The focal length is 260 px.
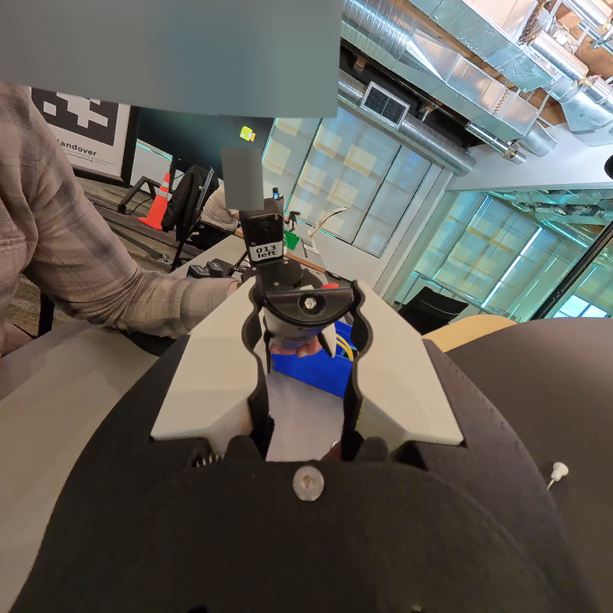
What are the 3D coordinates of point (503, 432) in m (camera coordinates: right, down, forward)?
(0.048, 0.031, 0.063)

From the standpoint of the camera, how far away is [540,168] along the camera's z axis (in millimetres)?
3113

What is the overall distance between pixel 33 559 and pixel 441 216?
5.724 metres

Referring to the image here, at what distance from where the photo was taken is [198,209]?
1.843 metres

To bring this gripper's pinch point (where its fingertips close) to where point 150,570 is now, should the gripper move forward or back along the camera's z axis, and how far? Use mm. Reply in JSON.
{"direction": "back", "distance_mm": 113}

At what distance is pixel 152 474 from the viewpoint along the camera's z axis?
0.054 metres

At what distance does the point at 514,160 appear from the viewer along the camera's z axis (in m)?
3.393

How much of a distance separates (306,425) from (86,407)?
32.9cm

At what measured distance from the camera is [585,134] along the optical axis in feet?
8.287

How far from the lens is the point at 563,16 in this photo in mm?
2025

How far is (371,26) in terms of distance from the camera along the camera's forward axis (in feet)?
8.072

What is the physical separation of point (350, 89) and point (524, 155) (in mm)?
2515

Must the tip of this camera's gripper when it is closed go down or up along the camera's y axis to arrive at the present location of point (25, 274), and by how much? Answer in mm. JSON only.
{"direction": "up", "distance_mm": 29}

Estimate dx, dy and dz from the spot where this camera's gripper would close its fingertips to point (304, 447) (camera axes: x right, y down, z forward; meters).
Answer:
(-0.003, 0.249, 0.275)

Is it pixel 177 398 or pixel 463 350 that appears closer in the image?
pixel 177 398

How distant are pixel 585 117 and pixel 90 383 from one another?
390.1 cm

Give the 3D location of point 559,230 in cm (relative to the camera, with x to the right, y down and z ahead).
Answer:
(472.3, -141.4, 479.5)

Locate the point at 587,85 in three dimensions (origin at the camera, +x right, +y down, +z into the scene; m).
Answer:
(2.248, -1.767, 2.059)

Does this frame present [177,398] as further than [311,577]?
Yes

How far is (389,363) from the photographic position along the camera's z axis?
81 millimetres

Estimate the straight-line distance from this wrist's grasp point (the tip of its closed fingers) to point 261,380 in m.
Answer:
0.086

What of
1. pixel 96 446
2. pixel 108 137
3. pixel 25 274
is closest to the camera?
pixel 96 446

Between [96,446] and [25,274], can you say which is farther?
[25,274]

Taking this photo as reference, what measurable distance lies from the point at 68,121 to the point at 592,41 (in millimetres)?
4092

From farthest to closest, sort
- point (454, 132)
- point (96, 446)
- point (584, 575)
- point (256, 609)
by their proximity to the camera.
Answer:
point (454, 132) → point (584, 575) → point (96, 446) → point (256, 609)

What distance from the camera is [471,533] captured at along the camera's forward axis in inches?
1.72

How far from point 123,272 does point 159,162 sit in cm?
484.7
